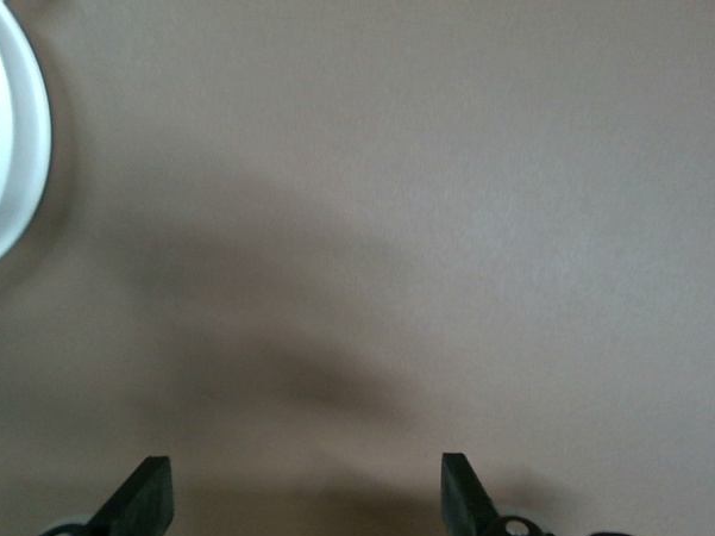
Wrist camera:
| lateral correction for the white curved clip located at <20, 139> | 12.3 centimeters left |
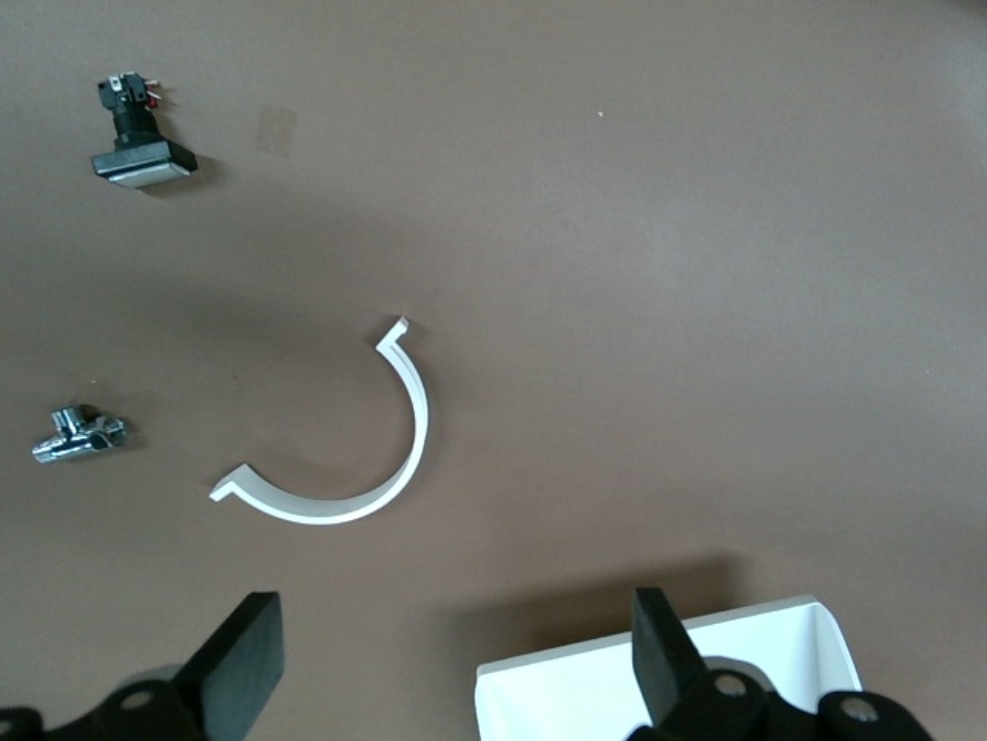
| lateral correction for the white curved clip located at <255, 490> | 17.1 centimeters left |
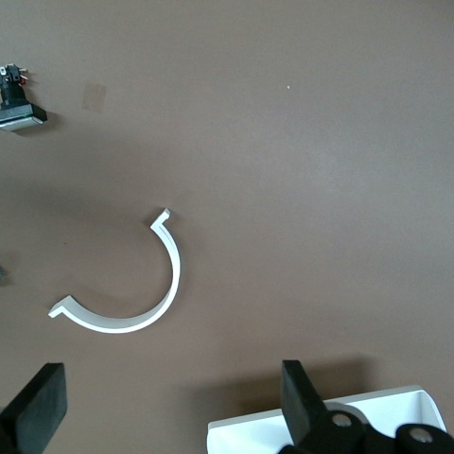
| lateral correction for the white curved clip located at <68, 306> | 15.0 centimeters left |
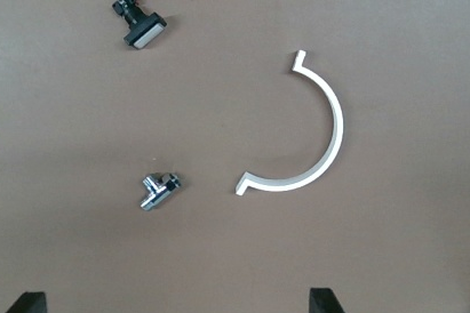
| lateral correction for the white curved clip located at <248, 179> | 6.0 centimeters right |
